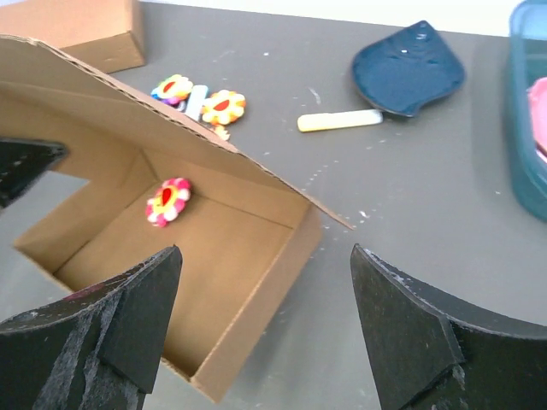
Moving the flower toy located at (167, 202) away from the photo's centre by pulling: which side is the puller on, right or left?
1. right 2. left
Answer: 2
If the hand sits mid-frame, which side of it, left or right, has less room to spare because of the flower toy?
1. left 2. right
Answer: 1
